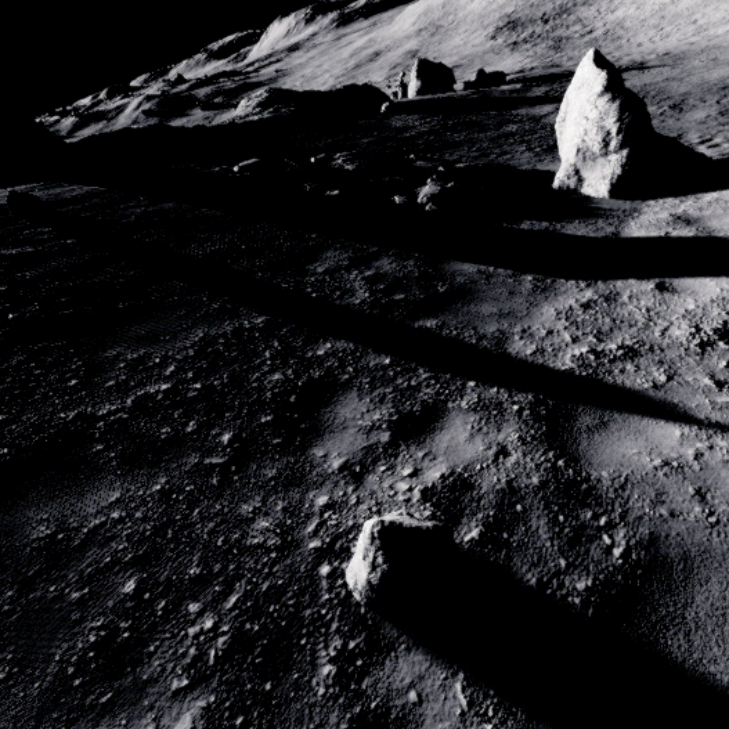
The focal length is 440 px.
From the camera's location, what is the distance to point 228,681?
7.13ft

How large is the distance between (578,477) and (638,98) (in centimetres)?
960

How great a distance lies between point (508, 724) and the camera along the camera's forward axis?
78.5 inches

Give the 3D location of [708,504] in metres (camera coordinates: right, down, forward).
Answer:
(2.20, 0.90, 2.91)

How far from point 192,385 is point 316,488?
6.03ft

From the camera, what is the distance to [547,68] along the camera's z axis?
44.1 meters

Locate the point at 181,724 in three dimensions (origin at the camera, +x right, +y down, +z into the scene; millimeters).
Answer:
(-861, 1689, 2017)

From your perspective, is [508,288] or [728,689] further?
[508,288]

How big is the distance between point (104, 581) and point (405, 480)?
6.68ft

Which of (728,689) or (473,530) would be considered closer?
(728,689)

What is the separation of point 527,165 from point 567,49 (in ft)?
188

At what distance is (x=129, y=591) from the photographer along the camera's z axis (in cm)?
254

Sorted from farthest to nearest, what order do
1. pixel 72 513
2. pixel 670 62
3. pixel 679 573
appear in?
1. pixel 670 62
2. pixel 72 513
3. pixel 679 573

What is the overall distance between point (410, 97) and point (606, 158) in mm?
31309

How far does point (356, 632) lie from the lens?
236cm

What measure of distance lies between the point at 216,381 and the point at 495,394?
2.70m

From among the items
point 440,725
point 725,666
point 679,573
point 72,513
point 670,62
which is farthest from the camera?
point 670,62

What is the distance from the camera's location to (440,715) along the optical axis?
6.66 feet

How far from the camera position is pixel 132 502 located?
10.1 ft

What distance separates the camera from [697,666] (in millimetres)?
2146

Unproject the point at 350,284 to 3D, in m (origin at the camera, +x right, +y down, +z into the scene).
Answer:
(-0.21, -1.16, 6.42)

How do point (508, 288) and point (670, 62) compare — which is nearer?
point (508, 288)

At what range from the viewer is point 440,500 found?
10.1ft
